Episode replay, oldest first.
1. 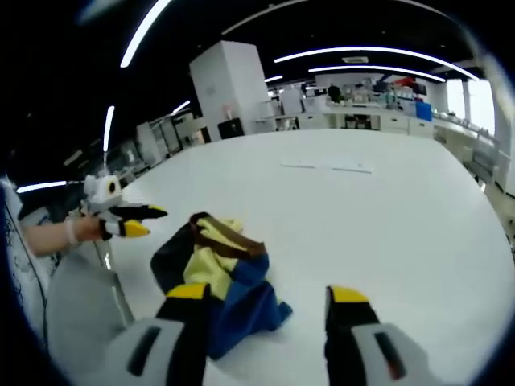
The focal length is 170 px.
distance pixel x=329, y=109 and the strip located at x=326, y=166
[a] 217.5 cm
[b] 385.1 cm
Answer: [a] 217.5 cm
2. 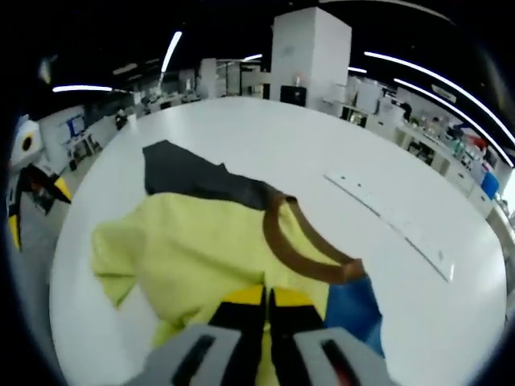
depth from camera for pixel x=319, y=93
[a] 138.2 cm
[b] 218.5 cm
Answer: [b] 218.5 cm
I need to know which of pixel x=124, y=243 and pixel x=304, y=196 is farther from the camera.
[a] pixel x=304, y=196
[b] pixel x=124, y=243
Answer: [a] pixel x=304, y=196
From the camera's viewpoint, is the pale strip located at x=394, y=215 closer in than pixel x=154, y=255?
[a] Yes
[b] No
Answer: [b] No
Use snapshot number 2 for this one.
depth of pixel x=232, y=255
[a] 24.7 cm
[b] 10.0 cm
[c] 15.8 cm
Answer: [c] 15.8 cm
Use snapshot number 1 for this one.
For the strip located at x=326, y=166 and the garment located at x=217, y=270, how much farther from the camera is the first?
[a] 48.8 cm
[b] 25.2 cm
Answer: [b] 25.2 cm
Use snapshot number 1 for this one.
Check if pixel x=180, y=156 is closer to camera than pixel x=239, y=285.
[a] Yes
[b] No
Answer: [b] No
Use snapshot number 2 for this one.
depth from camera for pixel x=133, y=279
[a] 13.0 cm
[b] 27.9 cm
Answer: [a] 13.0 cm
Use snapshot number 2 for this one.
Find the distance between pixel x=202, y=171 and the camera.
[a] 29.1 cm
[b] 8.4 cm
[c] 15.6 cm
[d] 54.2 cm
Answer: [a] 29.1 cm
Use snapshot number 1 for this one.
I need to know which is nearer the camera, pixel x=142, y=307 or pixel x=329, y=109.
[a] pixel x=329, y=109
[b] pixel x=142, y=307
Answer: [b] pixel x=142, y=307
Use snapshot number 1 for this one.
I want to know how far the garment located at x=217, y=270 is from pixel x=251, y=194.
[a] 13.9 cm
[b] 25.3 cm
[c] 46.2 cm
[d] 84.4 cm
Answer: [b] 25.3 cm
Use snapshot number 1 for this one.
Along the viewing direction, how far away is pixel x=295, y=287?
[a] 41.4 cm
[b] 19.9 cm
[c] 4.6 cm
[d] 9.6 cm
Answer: [b] 19.9 cm
